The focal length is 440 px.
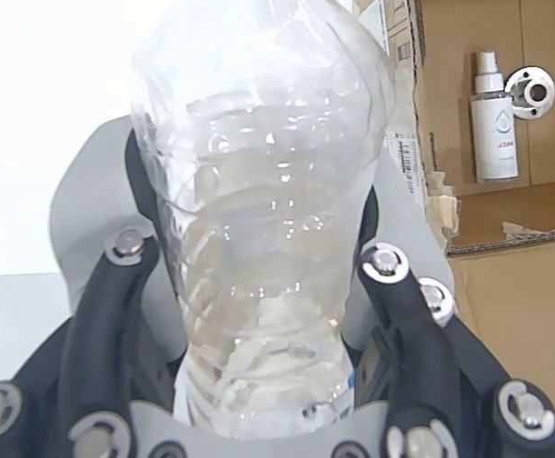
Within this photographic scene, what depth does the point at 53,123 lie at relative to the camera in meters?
0.42

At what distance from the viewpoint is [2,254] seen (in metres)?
0.44

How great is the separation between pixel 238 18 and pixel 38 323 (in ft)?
3.79

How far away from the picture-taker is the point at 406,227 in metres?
0.11

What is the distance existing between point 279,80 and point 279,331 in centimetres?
6.4

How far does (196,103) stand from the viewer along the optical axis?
0.09m

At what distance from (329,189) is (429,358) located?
40 millimetres

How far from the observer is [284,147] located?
92 millimetres

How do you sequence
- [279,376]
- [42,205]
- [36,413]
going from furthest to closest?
[42,205] → [279,376] → [36,413]

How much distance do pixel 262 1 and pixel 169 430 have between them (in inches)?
3.16

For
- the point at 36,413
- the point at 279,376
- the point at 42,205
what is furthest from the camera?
the point at 42,205

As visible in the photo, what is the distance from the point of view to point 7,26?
0.39 metres

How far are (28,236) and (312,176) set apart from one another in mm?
430

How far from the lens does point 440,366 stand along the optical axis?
7.8 cm

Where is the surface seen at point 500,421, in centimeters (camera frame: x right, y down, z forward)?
(3.7, 3.1, 7.6)

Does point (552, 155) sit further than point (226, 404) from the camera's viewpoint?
Yes

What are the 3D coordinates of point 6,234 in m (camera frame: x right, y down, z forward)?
(-0.275, 0.007, 0.434)

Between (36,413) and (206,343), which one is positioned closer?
(36,413)

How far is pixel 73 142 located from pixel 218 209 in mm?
386

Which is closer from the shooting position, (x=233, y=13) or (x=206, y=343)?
(x=233, y=13)

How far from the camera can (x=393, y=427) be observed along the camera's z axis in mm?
66

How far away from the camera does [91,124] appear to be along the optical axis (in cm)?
42.2

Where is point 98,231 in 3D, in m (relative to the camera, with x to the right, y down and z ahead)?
(-0.041, 0.001, 0.099)
